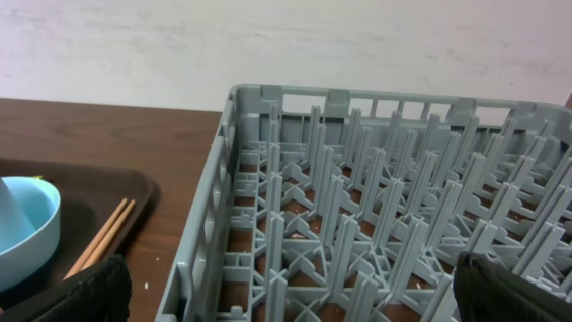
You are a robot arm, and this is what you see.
From the camera, how far is the surface at column 547, row 132?
(a) 39 inches
(b) 19 inches
-> b
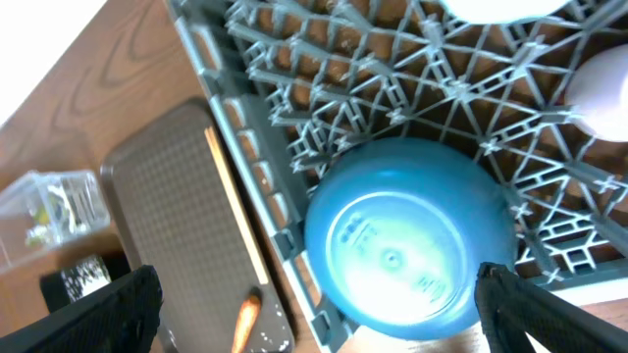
From the camera, how far is the surface at column 43, row 259?
(a) 21 inches
(b) 30 inches
(c) 10 inches
(d) 14 inches
-> b
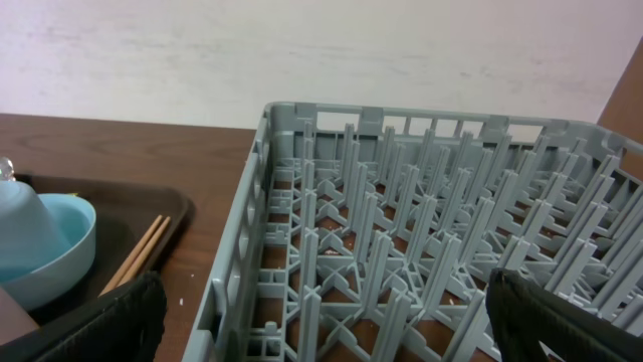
From the camera, how far is the surface at column 151, row 328?
(a) 4 inches
(b) 2 inches
(c) 6 inches
-> a
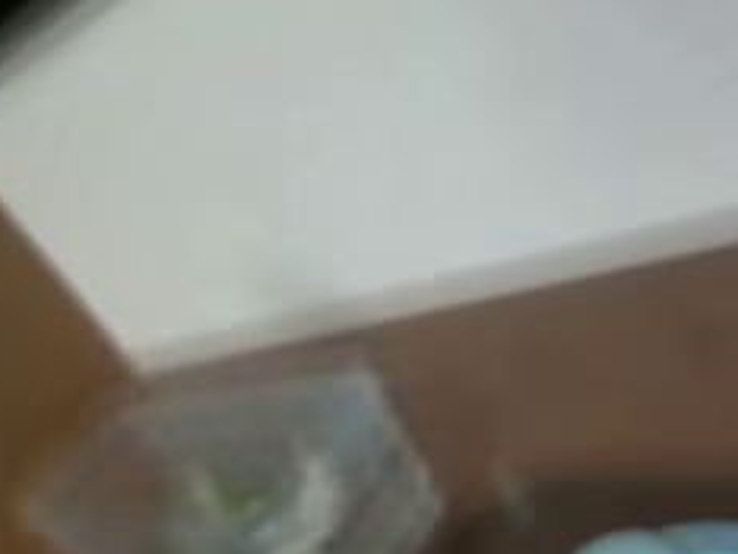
From the camera, how far is the surface at column 527, row 343?
(a) 29 inches
(b) 56 inches
-> a
